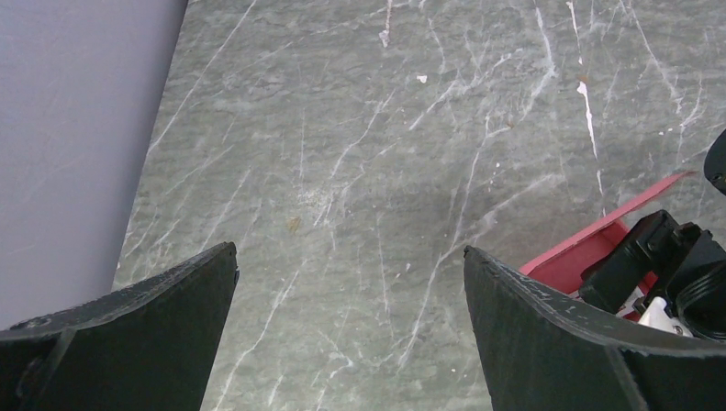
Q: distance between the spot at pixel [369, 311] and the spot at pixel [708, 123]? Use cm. 40.2 centimeters
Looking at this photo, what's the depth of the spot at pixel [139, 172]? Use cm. 47.2 centimeters
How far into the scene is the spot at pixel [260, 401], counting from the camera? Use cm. 36.4 centimeters
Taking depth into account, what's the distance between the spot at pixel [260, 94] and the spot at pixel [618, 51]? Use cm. 42.1 centimeters
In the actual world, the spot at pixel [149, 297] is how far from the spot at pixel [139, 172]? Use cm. 44.1 centimeters
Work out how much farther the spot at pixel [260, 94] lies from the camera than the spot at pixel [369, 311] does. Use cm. 10.0 centimeters
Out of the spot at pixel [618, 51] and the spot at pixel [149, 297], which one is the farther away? The spot at pixel [618, 51]
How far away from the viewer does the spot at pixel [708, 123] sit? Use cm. 40.8 centimeters
